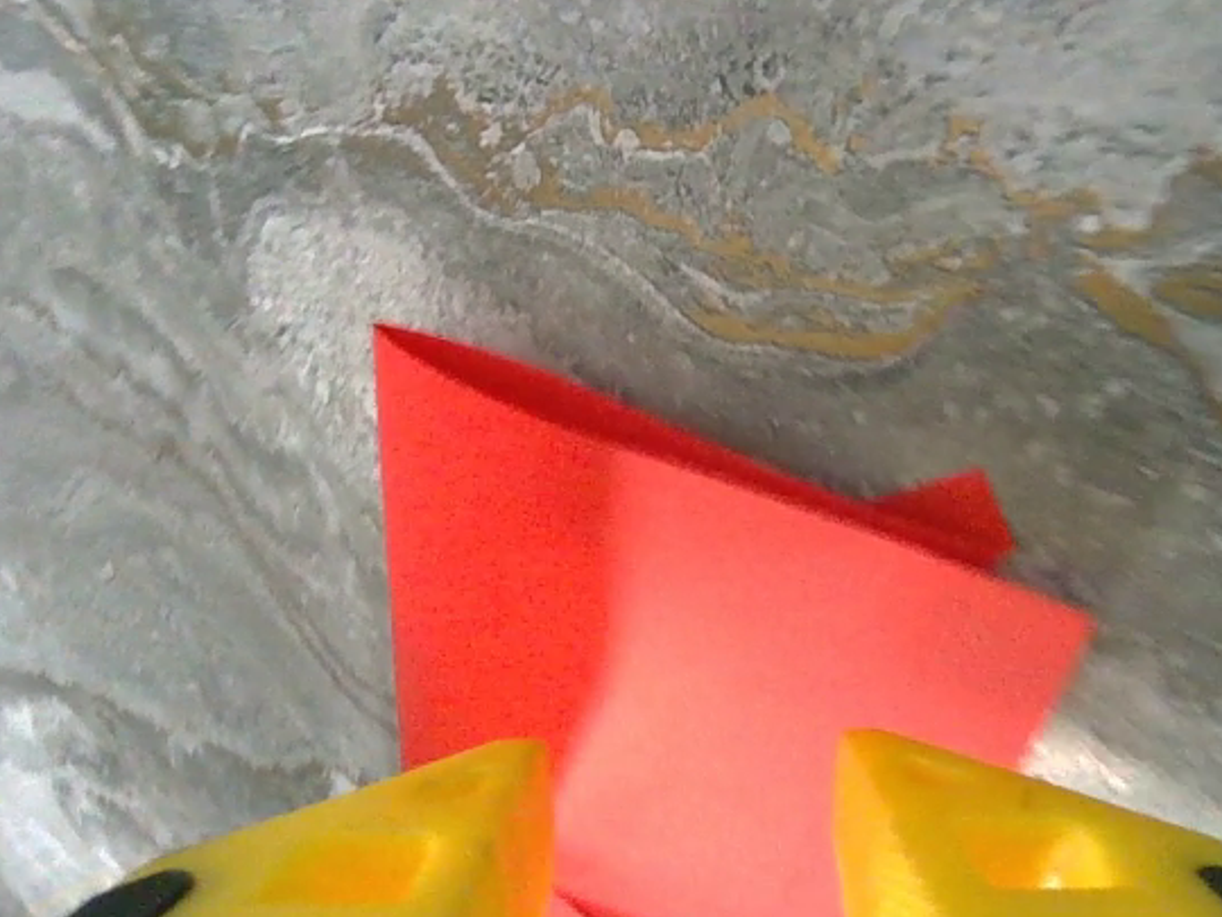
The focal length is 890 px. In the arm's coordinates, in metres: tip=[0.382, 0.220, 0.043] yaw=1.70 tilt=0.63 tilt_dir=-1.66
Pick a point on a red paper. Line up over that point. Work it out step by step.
Red paper: pixel (618, 589)
Where the gripper would land: (804, 671)
Offset right in the picture ≈ -0.028 m
Offset up in the picture ≈ 0.006 m
Picture right, in the arm's axes = (cos(yaw), sin(yaw)) = (cos(1.70), sin(1.70)) = (-0.129, 0.992)
Picture up, in the arm's axes = (-sin(yaw), cos(yaw)) = (-0.992, -0.129)
Move = offset right × picture right + offset up × picture up = -0.028 × (-0.129, 0.992) + 0.006 × (-0.992, -0.129) = (-0.002, -0.029) m
Goal = tip + move = (0.382, 0.220) + (-0.002, -0.029) = (0.380, 0.191) m
Distance to move = √((-0.002)² + (-0.029)²) = 0.029 m
Lined up to begin with (within 0.02 m)? 0.029 ≥ 0.02, so no
